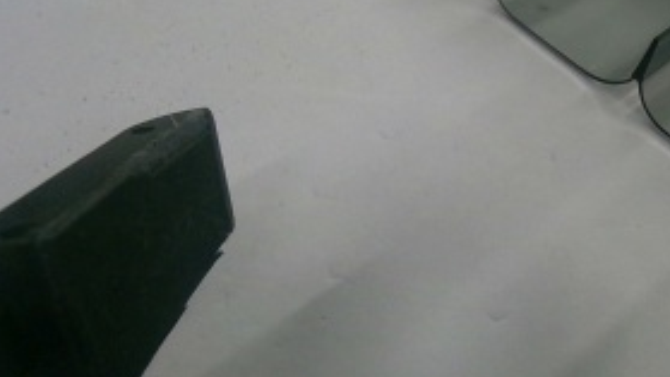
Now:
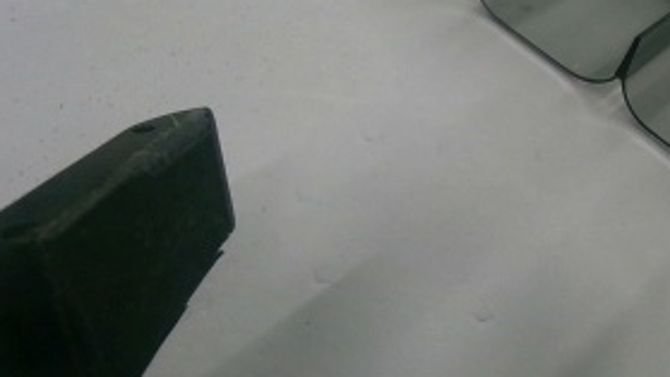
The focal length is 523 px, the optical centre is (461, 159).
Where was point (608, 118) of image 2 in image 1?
[625, 120]
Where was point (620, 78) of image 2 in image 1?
[637, 79]
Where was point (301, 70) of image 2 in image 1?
[319, 67]
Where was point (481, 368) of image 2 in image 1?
[493, 366]
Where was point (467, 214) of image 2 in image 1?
[481, 213]
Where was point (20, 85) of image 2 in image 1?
[46, 77]
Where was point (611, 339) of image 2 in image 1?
[623, 341]
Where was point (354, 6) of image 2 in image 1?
[372, 3]
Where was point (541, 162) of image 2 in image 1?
[556, 162]
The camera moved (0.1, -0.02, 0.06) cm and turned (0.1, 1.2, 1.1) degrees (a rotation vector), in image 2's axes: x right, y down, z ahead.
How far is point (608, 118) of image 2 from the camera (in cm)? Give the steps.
Same point in image 1: (625, 120)
Lens distortion: small
Without the rotation = (625, 120) rotated by (-0.1, -1.2, -1.1) degrees = (612, 118)
Shift in x = 612 - 608 = 4 px, too small to triangulate
Depth by eye ≈ 15.5 cm
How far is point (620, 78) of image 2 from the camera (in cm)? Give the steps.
Same point in image 1: (637, 79)
Lens distortion: small
Without the rotation = (637, 79) rotated by (-0.1, -1.2, -1.1) degrees = (623, 77)
Shift in x = 623 - 620 = 3 px, too small to triangulate
Depth by eye ≈ 14.6 cm
